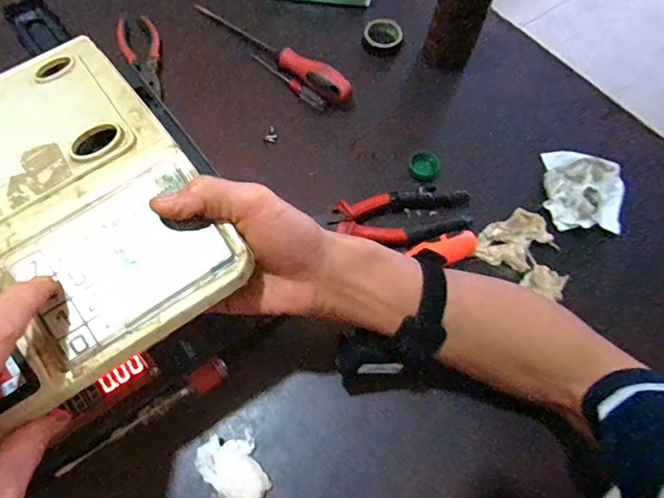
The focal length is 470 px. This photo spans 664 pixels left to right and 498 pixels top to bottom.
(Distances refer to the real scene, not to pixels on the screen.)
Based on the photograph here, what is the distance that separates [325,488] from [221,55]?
0.521m

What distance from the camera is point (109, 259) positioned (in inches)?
10.44

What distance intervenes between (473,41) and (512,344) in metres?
0.378

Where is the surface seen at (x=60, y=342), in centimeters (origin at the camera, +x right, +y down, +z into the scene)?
(-15.2, 5.2, 25.0)

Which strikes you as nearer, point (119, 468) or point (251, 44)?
point (119, 468)

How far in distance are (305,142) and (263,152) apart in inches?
2.34

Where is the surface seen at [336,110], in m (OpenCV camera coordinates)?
(0.004, -0.159, 0.551)

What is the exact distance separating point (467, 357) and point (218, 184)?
224 mm

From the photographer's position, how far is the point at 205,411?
0.403 m

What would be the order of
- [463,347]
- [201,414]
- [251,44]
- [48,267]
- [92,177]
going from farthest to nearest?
[251,44] → [201,414] → [463,347] → [92,177] → [48,267]

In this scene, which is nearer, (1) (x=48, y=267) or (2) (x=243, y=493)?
(1) (x=48, y=267)

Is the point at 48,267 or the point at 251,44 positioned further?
the point at 251,44

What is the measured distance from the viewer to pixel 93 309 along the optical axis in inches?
10.14

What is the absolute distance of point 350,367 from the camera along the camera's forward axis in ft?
1.227

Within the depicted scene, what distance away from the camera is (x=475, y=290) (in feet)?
1.149

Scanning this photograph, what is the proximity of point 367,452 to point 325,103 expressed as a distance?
1.244 ft

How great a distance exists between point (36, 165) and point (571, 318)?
402mm

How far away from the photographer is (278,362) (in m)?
0.426

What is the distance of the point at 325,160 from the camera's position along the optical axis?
57.8cm

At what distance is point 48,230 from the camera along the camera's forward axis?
0.873 feet

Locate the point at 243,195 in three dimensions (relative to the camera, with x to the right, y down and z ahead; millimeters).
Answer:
(-52, -31, 271)

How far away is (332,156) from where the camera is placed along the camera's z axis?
572mm

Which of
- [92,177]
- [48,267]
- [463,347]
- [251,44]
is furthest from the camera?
[251,44]
